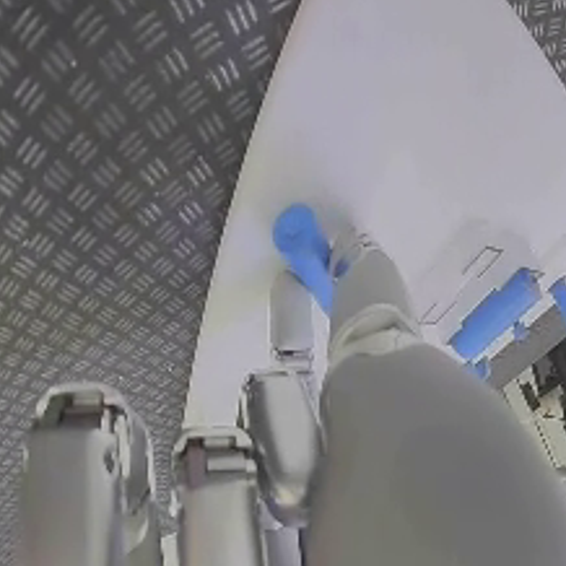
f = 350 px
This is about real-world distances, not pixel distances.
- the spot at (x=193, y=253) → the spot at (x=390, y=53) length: 7.7 cm
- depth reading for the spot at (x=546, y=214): 16.8 cm
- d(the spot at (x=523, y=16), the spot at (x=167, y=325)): 15.2 cm
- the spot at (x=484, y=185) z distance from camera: 13.6 cm
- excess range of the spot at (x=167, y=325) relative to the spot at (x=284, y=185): 2.9 cm
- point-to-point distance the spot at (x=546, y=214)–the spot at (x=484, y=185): 7.3 cm
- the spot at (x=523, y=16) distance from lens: 8.6 cm
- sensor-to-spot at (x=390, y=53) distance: 8.7 cm
